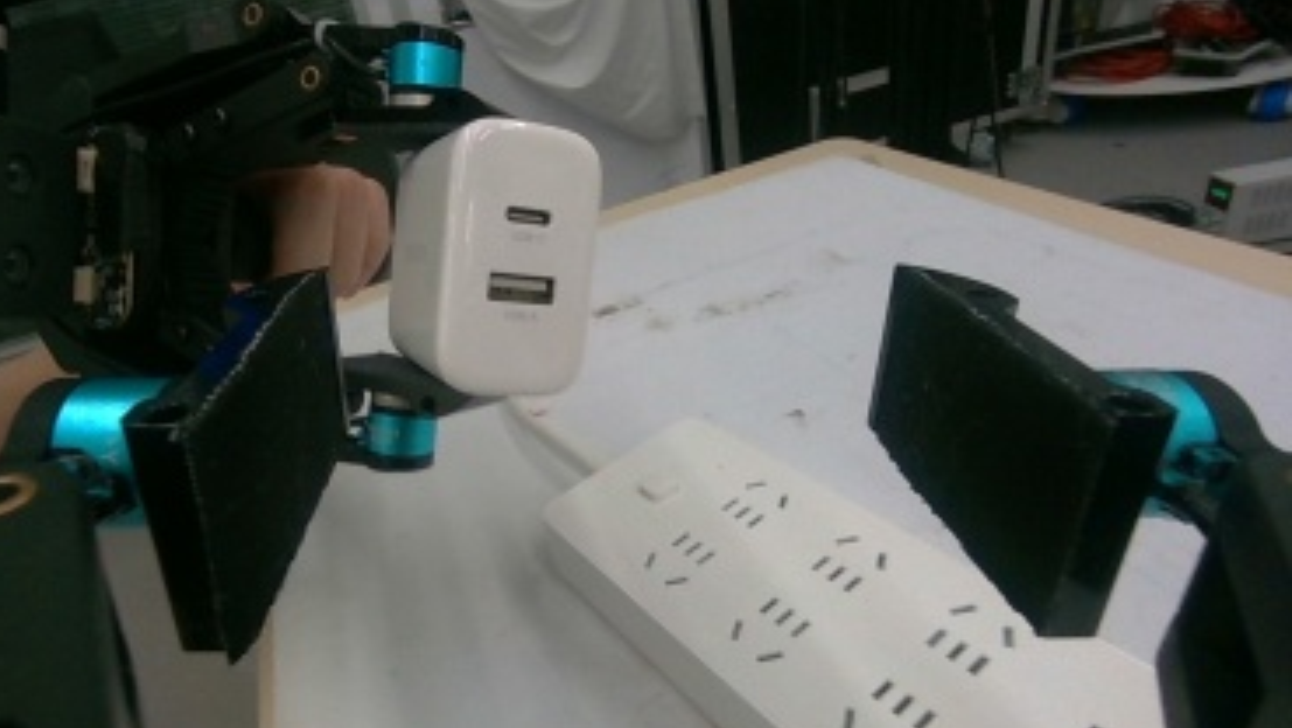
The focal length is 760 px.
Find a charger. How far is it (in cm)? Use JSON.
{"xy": [502, 187], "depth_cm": 12.6}
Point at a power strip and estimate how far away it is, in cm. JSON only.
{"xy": [845, 645], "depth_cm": 22.7}
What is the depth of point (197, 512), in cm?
7.1
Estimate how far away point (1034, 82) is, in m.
2.299
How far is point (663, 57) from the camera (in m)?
1.846
